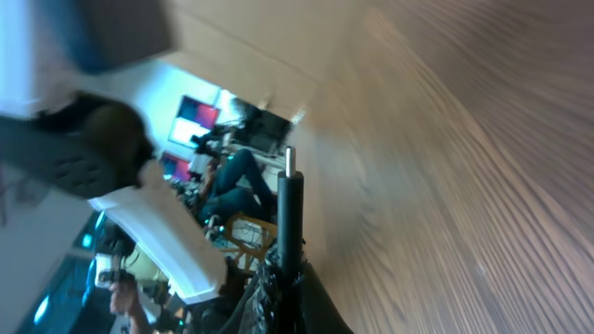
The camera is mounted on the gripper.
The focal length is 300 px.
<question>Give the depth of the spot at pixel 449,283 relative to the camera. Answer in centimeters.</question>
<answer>Looking through the camera, the spot at pixel 449,283 is about 25.0 centimeters away.</answer>
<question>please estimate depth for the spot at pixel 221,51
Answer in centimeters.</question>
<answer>Measured from the camera, the spot at pixel 221,51 is 77.7 centimeters away.</answer>
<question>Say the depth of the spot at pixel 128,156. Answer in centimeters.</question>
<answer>The spot at pixel 128,156 is at a depth of 28.8 centimeters.</answer>
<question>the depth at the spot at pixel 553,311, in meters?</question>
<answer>Measured from the camera, the spot at pixel 553,311 is 0.181 meters away.</answer>
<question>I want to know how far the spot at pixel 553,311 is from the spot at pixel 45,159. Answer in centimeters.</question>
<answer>The distance from the spot at pixel 553,311 to the spot at pixel 45,159 is 39.3 centimeters.</answer>
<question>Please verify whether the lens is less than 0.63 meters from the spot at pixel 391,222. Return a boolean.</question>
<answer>True</answer>
